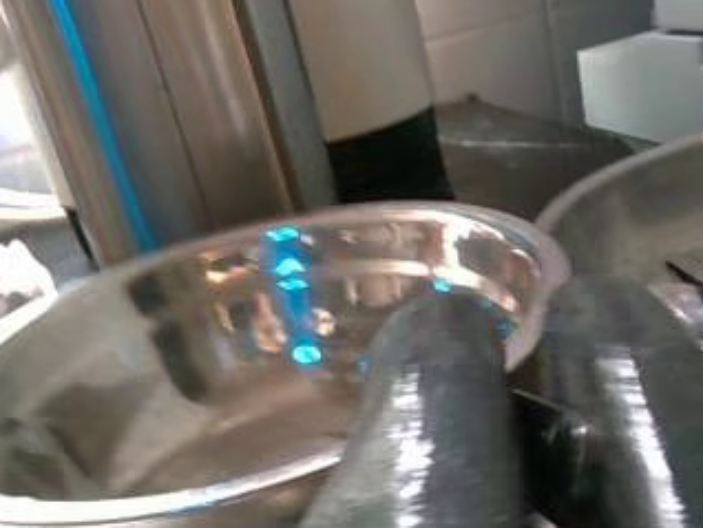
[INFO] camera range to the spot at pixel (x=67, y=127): 34.7 centimetres
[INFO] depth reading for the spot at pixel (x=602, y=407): 6.8 centimetres
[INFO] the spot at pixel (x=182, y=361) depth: 23.1 centimetres
